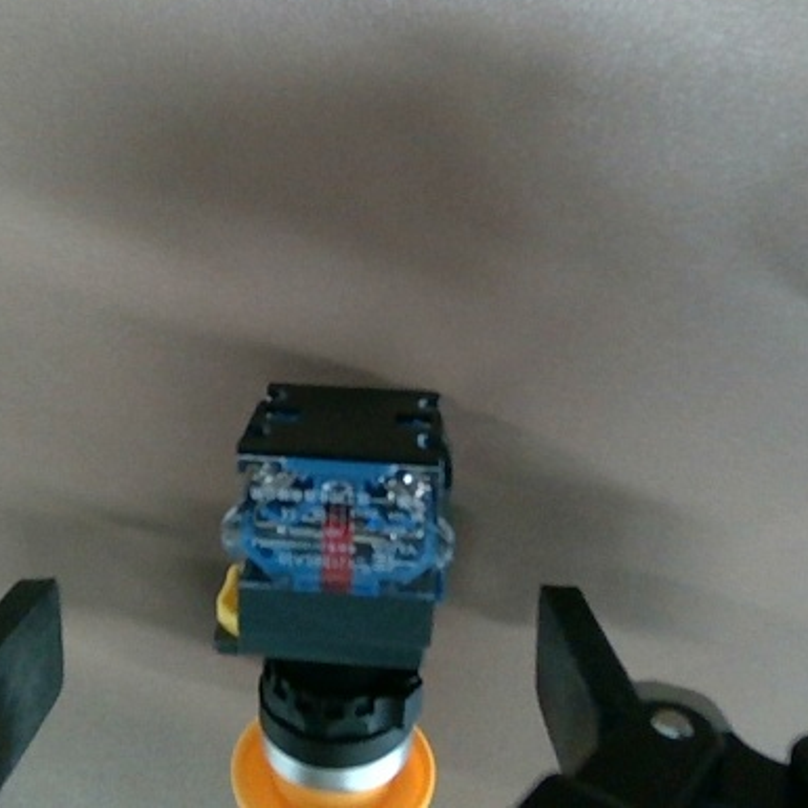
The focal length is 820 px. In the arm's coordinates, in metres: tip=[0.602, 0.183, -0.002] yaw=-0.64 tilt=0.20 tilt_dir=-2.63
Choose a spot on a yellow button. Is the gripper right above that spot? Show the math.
Yellow button: pixel (336, 639)
Going straight down, the gripper lands at: (306, 603)
Gap right in the image ≈ 0.008 m
Gap up in the image ≈ 0.014 m, after correcting for the viewing angle (in raw pixels, the point is below the landing spot)
Image right, in the arm's axes = (cos(yaw), sin(yaw)) = (cos(-0.64), sin(-0.64)) = (0.802, -0.597)
Image up, in the arm's axes = (-sin(yaw), cos(yaw)) = (0.597, 0.802)
Move = gap right × image right + gap up × image up = 0.008 × (0.802, -0.597) + 0.014 × (0.597, 0.802) = (0.015, 0.006) m
Target = tip + move = (0.602, 0.183) + (0.015, 0.006) = (0.617, 0.189) m
Distance to move = √(0.015² + 0.006²) = 0.016 m
Lined up (within 0.02 m)? 0.016 < 0.02, so yes
